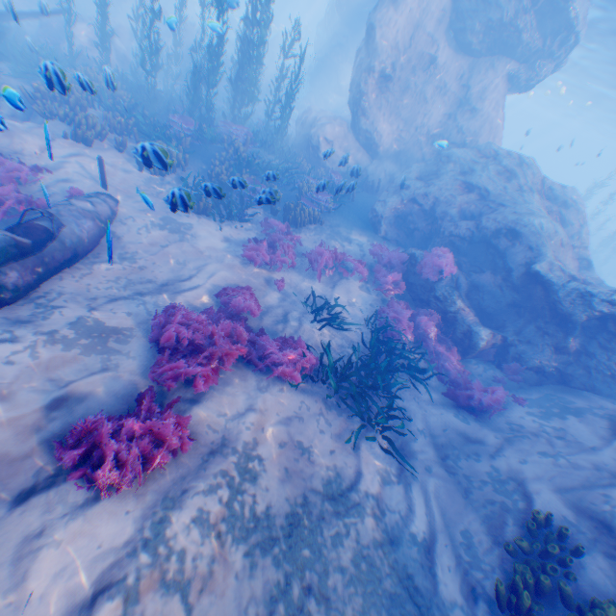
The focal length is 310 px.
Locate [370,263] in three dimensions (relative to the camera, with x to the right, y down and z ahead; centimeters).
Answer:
(235, -169, 1164)

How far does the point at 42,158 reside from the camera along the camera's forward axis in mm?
9500

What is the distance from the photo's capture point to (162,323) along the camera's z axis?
244 inches

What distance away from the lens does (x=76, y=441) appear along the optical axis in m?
3.80

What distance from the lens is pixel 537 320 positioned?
9531mm

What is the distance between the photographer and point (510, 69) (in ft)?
53.4

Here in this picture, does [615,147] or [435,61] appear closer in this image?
[435,61]

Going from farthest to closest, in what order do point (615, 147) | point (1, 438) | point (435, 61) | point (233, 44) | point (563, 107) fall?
1. point (615, 147)
2. point (563, 107)
3. point (233, 44)
4. point (435, 61)
5. point (1, 438)

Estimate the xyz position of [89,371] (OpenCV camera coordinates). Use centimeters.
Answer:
(-355, 102, 499)

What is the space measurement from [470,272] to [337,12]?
2770cm

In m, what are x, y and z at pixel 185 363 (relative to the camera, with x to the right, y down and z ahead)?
(-2.21, 1.00, 5.55)

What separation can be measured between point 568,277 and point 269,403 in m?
10.0

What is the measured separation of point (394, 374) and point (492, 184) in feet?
33.3

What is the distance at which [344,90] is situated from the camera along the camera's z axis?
92.9 feet

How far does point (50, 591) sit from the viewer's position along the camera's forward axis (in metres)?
2.89

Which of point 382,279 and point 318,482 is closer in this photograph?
point 318,482

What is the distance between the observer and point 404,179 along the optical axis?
13219mm

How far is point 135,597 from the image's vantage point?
10.4 ft

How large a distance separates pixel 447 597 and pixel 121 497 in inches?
203

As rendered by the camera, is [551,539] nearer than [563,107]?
Yes

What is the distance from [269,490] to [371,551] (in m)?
1.93

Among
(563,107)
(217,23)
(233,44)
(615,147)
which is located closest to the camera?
(217,23)

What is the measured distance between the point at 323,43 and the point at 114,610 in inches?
1645
